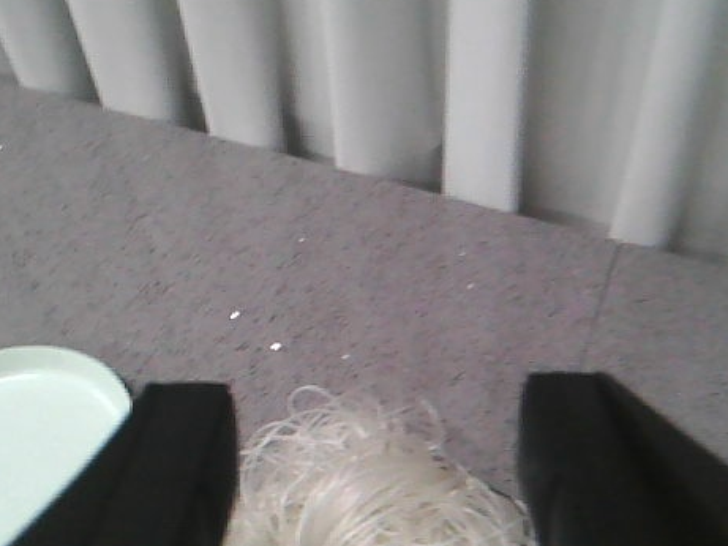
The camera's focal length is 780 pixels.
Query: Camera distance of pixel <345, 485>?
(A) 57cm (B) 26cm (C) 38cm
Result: C
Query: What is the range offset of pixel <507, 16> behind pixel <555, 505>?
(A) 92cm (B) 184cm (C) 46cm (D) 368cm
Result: C
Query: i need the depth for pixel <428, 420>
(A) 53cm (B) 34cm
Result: A
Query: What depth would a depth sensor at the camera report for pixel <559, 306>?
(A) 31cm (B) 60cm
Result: B
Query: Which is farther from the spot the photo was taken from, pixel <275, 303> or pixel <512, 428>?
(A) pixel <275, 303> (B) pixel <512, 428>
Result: A
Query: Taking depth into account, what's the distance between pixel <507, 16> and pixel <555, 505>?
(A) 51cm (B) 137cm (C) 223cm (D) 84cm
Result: A
